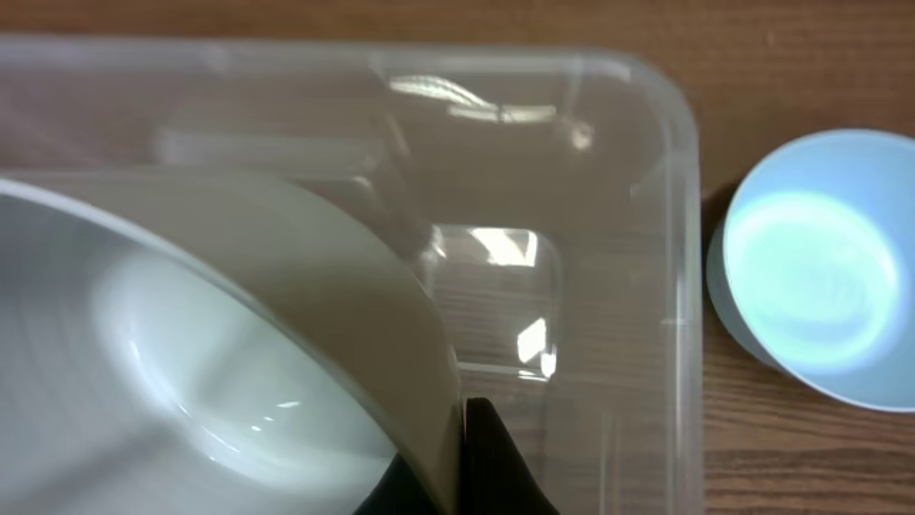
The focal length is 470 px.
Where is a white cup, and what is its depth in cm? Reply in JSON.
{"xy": [811, 251], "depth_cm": 24.2}
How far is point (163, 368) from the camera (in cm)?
12.6
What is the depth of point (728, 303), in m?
0.212
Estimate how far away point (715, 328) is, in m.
0.239
